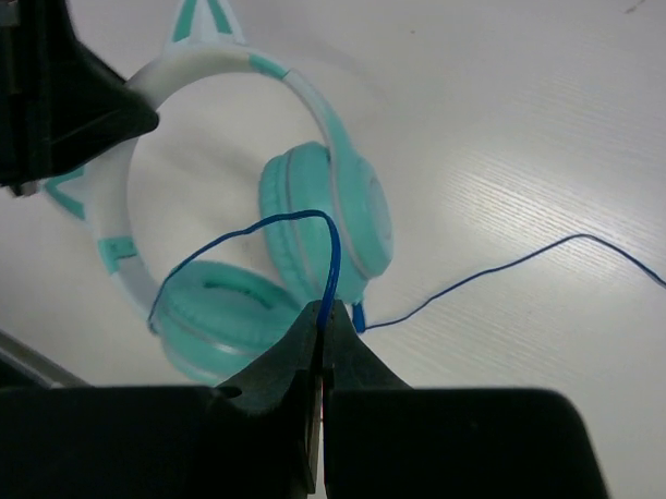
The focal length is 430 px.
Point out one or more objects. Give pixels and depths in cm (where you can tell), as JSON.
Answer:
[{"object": "ear cup", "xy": [316, 222], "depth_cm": 21.5}, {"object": "thin blue cord", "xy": [501, 268]}]

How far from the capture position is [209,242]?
39.8 centimetres

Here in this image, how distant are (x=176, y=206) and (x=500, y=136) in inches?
11.72

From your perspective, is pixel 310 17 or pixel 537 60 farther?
pixel 310 17

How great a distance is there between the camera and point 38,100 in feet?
0.60

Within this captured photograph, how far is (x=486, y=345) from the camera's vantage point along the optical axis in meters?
0.35

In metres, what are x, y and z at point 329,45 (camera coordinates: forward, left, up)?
(0.393, 0.003, 0.186)

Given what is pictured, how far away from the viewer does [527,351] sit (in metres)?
0.34

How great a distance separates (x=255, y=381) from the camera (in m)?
0.08

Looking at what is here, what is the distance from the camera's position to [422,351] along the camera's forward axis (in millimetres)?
358

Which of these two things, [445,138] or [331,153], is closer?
[331,153]

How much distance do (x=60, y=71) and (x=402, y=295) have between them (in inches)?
10.86

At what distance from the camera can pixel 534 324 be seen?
344 mm

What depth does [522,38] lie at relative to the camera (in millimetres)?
363

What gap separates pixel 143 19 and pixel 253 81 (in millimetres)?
137

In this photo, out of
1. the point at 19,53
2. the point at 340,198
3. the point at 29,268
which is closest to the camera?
the point at 19,53

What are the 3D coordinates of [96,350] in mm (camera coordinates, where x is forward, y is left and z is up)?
(409, 224, -96)

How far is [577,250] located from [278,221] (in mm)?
258
